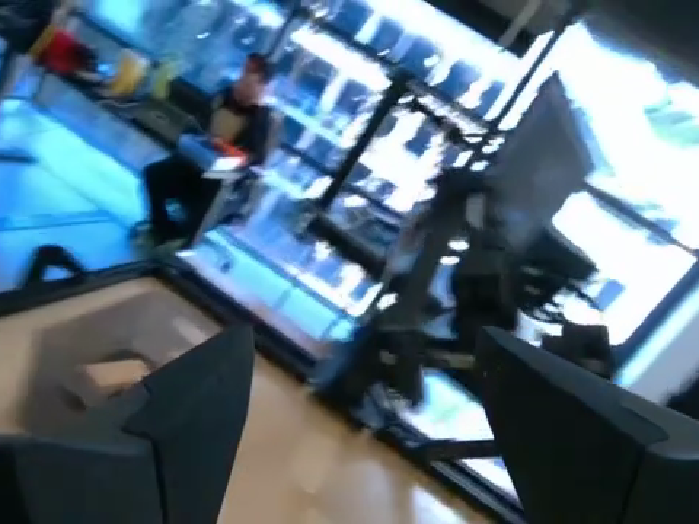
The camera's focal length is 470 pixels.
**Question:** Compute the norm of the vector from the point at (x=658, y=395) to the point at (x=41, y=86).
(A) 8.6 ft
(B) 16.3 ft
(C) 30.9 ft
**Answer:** B

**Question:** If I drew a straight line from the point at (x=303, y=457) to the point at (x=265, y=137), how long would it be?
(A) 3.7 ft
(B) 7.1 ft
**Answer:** B

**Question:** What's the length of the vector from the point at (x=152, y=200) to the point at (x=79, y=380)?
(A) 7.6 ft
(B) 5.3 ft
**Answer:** A

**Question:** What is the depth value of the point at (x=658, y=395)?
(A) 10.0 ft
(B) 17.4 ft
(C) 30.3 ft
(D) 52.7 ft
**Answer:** A

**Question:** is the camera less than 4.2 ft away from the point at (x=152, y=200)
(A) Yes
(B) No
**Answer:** B

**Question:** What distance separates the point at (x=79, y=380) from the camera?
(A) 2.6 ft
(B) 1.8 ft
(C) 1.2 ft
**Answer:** C

